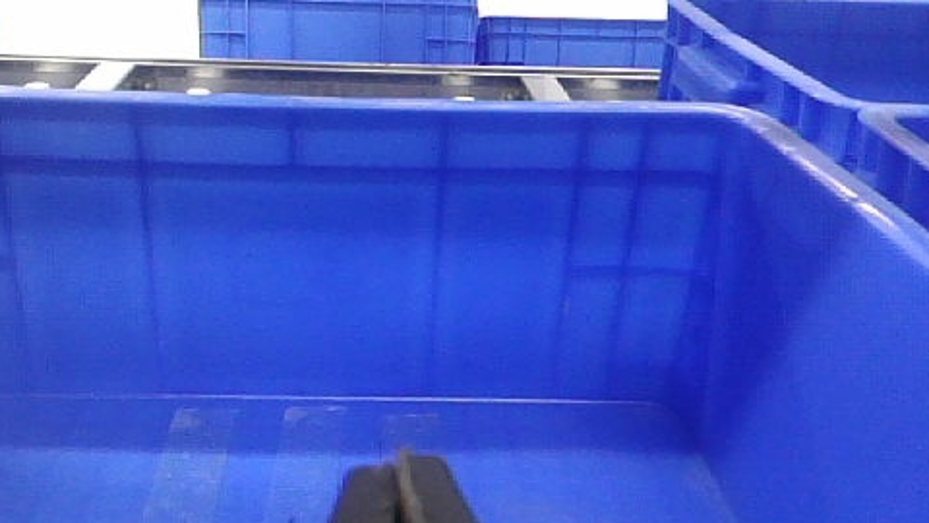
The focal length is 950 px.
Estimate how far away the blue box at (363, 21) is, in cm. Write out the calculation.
Physical size ≈ 32.8 cm
Opposite edges: (201, 17), (475, 25)
Size in the image = √((475 - 201)² + (25 - 17)²) = 274 px
Distance = focal length · physical size / size in the image = 950 · 32.8 / 274 = 113.7 cm
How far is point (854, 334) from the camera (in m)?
0.32
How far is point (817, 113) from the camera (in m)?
0.45
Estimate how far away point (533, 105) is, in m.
0.41
